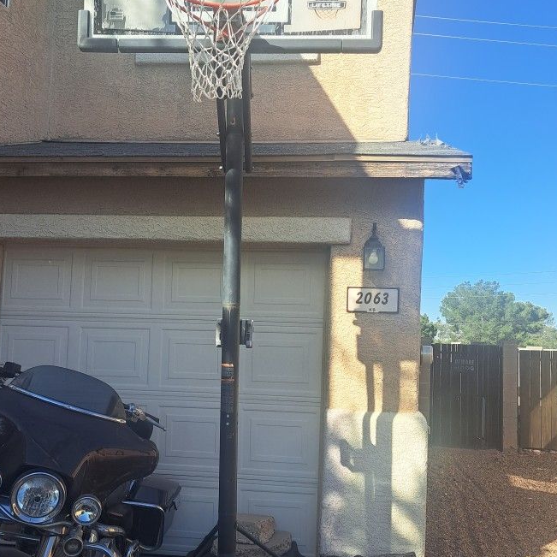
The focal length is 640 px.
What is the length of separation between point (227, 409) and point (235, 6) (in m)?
2.42

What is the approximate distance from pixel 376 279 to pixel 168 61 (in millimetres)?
3395

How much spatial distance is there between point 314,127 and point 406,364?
2.78m

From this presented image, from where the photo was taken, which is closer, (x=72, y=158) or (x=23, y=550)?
(x=23, y=550)

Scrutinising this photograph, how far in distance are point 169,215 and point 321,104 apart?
87.9 inches

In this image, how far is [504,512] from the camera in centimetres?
667

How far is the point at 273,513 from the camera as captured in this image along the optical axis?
201 inches

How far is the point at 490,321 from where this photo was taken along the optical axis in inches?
3137

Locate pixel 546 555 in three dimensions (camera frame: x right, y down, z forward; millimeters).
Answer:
(2208, 2289, 5295)

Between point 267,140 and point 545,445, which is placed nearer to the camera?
point 267,140

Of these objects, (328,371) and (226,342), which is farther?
(328,371)

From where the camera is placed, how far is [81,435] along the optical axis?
3011mm

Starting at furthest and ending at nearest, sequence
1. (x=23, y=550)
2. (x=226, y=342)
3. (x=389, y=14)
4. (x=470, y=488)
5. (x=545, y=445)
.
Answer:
(x=545, y=445) → (x=470, y=488) → (x=389, y=14) → (x=226, y=342) → (x=23, y=550)

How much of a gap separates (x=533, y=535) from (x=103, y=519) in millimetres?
4239

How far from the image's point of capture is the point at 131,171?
492 centimetres

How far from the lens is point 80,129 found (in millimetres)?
6649

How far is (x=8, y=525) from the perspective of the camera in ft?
9.42

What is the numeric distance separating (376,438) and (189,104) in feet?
12.6

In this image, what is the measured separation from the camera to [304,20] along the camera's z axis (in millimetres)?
4089

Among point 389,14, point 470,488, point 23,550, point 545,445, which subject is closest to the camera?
point 23,550

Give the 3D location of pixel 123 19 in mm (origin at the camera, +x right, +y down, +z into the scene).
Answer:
(-1017, -1698, 4224)

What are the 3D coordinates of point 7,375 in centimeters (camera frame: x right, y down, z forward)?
(-150, 53, 346)

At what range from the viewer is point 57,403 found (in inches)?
125
